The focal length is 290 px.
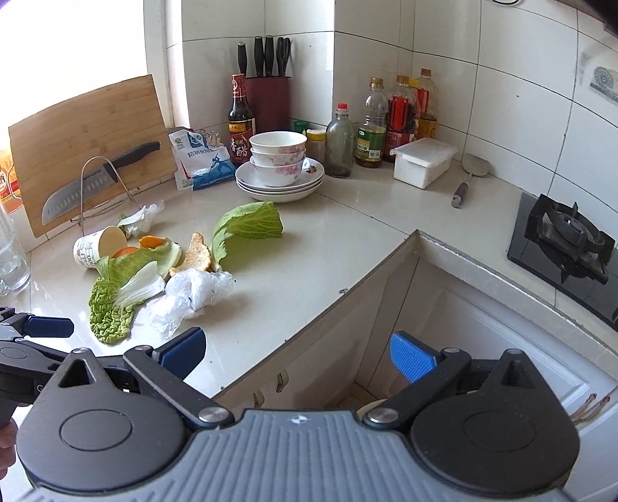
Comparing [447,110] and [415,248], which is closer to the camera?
[415,248]

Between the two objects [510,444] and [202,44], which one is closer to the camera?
[510,444]

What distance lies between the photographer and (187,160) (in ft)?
1.935

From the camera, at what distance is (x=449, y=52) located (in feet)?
2.097

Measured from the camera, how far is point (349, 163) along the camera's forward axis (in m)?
0.637

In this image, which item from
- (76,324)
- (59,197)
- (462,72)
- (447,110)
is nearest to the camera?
(76,324)

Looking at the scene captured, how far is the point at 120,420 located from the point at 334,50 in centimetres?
71.7

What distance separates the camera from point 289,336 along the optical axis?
0.319m

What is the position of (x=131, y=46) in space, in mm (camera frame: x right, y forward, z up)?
(-422, 470, 551)

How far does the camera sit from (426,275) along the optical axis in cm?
58.1

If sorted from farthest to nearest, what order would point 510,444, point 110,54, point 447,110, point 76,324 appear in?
point 447,110 → point 110,54 → point 76,324 → point 510,444

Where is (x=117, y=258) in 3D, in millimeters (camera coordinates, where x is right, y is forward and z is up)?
(-261, 353, 10)

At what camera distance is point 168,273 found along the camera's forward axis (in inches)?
14.94

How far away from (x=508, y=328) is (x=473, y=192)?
36.2 centimetres

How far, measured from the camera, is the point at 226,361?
11.53 inches

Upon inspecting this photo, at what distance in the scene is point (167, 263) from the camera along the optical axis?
1.254 feet

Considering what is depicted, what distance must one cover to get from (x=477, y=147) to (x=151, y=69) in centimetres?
99.3

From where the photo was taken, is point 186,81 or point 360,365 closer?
point 186,81

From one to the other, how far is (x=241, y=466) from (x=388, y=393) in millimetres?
1008

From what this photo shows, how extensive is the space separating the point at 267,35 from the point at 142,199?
0.524 m

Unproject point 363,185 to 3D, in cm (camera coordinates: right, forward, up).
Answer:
(14.3, 61.7, 17.8)

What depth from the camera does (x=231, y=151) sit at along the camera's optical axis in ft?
2.190

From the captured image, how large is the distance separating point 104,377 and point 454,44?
3.494 ft
